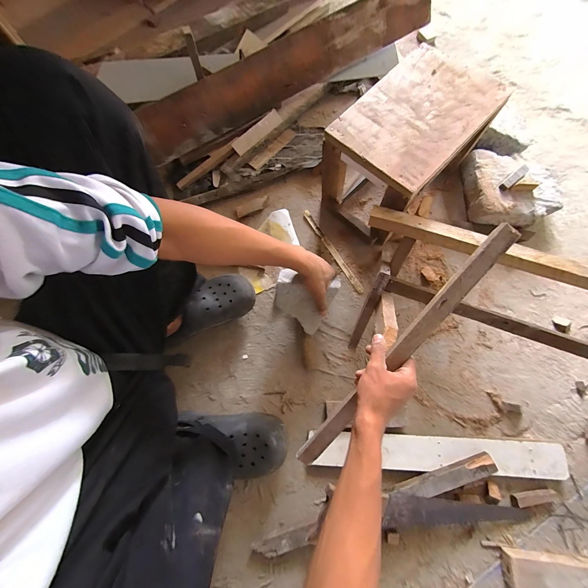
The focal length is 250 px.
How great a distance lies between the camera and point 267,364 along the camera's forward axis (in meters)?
0.604

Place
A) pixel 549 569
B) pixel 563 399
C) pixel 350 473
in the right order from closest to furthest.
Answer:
pixel 350 473 → pixel 549 569 → pixel 563 399

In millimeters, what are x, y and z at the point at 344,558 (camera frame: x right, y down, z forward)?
(51, 269, 256)

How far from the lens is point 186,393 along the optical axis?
0.590 m

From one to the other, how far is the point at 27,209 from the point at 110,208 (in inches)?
2.17

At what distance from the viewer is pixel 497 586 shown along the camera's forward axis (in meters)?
0.465

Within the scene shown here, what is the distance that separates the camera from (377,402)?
1.105ft

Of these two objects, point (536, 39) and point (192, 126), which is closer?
point (192, 126)

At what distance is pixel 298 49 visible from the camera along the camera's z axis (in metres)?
0.678

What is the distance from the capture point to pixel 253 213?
70.6cm

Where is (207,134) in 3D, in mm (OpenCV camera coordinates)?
(-239, -440, 697)

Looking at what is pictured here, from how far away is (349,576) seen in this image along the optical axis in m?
0.247

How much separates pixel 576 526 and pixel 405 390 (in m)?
0.509

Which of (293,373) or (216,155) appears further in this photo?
(216,155)

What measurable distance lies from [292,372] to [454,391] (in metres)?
0.366

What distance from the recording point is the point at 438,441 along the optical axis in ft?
1.707

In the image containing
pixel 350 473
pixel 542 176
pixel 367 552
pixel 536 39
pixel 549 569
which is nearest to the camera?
pixel 367 552

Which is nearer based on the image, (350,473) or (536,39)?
(350,473)

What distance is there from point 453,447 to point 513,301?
377 millimetres

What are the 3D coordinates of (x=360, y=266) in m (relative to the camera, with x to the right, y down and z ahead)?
(0.175, -0.073, 0.663)

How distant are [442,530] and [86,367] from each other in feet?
2.277

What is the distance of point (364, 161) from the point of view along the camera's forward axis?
49.7 cm

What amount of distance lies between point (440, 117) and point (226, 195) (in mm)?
539
